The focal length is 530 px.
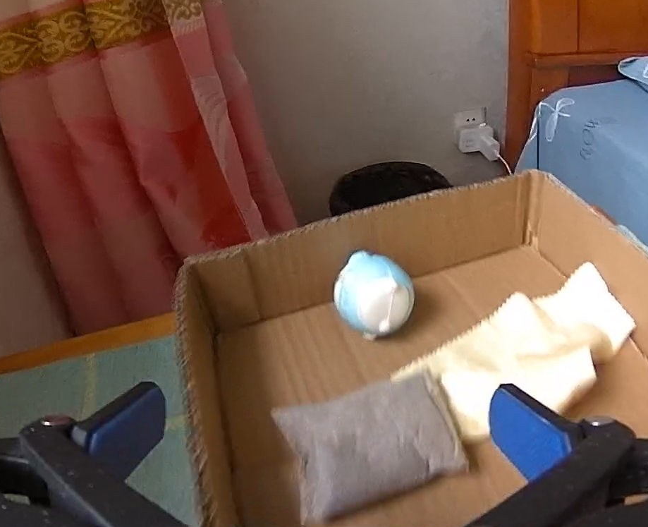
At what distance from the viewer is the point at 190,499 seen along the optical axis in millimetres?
251

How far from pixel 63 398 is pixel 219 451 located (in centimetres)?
14.6

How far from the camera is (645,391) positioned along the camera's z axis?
245 millimetres

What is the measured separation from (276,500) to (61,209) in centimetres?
49.8

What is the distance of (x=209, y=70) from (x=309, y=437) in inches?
21.01

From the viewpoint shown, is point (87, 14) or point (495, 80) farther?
point (495, 80)

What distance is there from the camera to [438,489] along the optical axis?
225mm

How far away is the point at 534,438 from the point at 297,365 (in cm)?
20.9

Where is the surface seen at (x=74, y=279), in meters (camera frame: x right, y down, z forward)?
(-0.327, 0.020, 0.634)

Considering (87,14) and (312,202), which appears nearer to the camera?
(87,14)

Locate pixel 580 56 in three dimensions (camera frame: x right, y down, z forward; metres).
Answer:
(0.528, -0.426, 0.930)

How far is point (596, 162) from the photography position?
0.829 m

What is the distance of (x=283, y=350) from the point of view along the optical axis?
31.8 cm

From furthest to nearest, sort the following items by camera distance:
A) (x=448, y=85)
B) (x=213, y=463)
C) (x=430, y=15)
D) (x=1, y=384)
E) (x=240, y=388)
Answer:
(x=448, y=85), (x=430, y=15), (x=1, y=384), (x=240, y=388), (x=213, y=463)

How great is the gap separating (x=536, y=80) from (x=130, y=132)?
78.7 centimetres

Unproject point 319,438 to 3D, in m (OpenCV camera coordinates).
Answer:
(-0.002, 0.082, 0.236)

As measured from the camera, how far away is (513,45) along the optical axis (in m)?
0.981

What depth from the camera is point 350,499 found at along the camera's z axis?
0.215 metres

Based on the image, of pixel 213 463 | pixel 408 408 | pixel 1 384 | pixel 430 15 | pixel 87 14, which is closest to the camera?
pixel 213 463

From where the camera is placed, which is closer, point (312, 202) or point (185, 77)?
point (185, 77)

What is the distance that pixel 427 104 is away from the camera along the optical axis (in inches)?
44.22

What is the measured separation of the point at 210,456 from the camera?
0.209 meters

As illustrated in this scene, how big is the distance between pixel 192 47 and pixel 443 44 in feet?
2.163
